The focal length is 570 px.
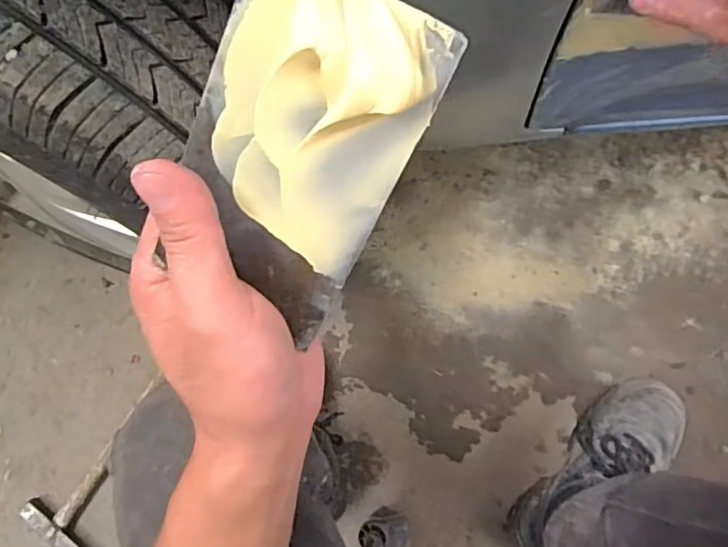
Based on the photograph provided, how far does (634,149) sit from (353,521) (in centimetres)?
64.3

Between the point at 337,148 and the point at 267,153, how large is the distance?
0.078ft

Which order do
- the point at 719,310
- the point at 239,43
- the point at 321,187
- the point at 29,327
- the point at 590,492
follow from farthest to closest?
the point at 719,310, the point at 29,327, the point at 590,492, the point at 321,187, the point at 239,43

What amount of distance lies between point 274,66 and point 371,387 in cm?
64.6

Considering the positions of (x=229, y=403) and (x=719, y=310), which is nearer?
(x=229, y=403)

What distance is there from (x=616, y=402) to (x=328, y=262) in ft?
2.149

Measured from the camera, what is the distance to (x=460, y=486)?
77.4 centimetres

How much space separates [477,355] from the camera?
80.9 centimetres

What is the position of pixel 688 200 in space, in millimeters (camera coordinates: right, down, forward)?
(425, -95, 875)

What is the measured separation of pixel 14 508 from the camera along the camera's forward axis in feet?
2.318

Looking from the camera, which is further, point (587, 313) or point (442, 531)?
point (587, 313)

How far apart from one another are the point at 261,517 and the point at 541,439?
63.0cm

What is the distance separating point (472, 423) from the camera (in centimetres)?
78.9

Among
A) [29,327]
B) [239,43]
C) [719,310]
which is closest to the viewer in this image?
[239,43]

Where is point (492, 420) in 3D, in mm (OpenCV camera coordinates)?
(162, 199, 793)

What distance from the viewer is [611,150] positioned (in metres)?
0.878

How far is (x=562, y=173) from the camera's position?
86.4cm

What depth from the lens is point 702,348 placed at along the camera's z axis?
0.832m

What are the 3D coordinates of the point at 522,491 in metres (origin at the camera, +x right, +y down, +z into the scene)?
(0.197, 0.285, 0.774)

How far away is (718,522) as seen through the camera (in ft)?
1.736

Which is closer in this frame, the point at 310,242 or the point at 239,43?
the point at 239,43

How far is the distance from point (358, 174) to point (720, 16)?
0.599ft

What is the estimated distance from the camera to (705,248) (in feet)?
2.826
